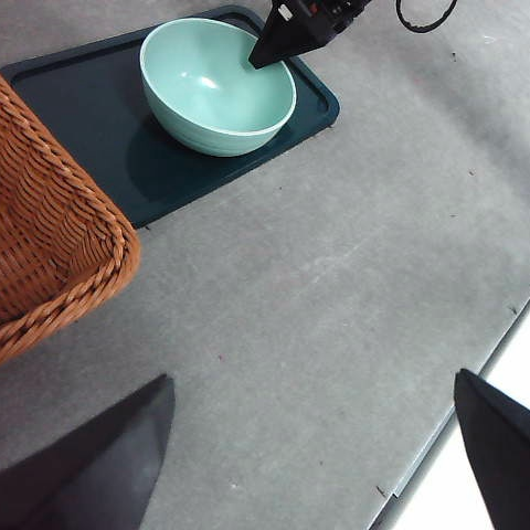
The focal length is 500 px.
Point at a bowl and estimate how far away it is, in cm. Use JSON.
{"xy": [223, 107], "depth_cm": 44.5}
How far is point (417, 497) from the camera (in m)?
0.351
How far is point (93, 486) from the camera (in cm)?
8.7
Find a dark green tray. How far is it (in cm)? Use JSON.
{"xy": [83, 91], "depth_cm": 40.2}
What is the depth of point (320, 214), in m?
0.437
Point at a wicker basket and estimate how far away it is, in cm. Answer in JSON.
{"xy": [46, 248], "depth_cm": 32.2}
